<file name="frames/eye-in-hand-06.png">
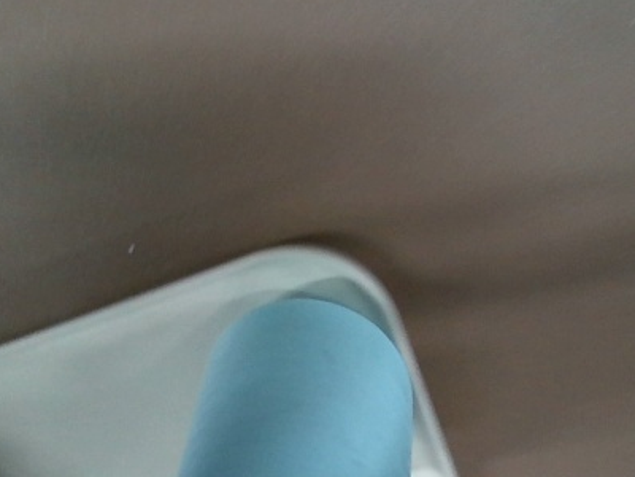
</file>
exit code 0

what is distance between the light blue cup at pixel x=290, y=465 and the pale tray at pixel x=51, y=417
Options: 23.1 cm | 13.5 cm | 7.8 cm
13.5 cm
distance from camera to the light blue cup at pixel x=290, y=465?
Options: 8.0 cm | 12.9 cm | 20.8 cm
12.9 cm
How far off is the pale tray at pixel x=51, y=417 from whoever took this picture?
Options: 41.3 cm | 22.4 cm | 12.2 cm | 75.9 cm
22.4 cm
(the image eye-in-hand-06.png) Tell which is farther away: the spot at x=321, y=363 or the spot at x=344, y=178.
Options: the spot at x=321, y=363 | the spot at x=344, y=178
the spot at x=344, y=178
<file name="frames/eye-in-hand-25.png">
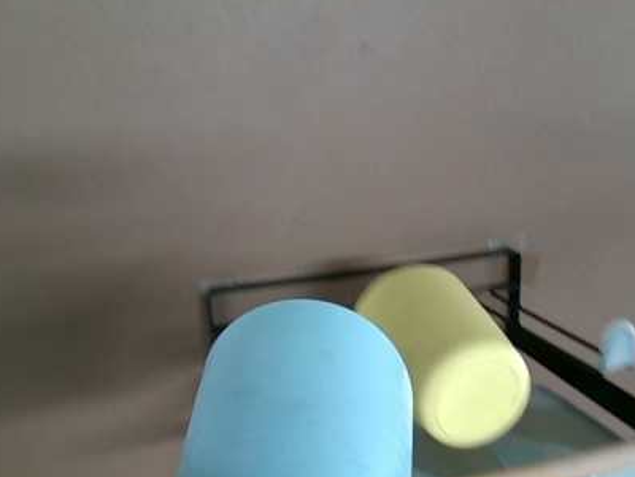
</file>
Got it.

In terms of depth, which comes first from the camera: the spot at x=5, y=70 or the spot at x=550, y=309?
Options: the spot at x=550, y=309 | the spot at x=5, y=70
the spot at x=5, y=70
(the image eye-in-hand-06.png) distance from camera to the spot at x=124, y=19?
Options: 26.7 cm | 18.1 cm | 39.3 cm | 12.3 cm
18.1 cm
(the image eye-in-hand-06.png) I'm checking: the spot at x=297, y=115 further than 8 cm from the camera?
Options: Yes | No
Yes
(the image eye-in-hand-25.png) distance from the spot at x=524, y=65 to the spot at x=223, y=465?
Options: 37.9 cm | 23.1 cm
37.9 cm
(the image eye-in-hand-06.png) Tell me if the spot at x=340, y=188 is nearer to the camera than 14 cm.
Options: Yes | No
No
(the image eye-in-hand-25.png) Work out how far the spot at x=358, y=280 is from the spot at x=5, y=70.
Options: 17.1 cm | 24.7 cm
24.7 cm
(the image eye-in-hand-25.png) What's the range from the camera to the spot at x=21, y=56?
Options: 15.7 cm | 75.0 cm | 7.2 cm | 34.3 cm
34.3 cm
